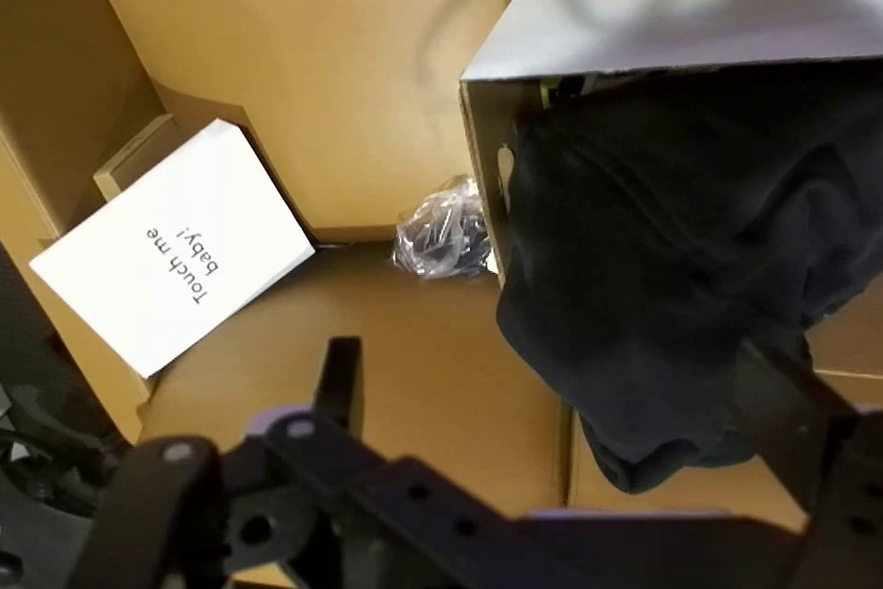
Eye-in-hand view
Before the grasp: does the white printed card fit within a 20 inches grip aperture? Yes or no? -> Yes.
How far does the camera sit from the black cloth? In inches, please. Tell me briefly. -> The camera is 19.4 inches from the black cloth.
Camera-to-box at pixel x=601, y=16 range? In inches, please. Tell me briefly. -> 23.6 inches, roughly.
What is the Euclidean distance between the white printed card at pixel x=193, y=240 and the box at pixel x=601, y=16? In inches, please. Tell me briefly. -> 23.1 inches
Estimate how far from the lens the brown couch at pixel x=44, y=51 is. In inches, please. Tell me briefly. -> About 31.6 inches from the camera.
